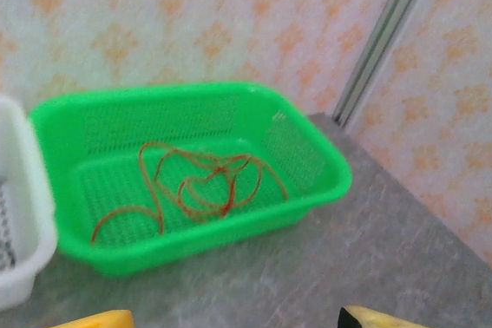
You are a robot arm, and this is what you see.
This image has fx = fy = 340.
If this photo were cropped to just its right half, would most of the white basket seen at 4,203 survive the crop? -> No.
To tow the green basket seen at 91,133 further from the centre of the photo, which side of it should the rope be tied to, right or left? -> Left.
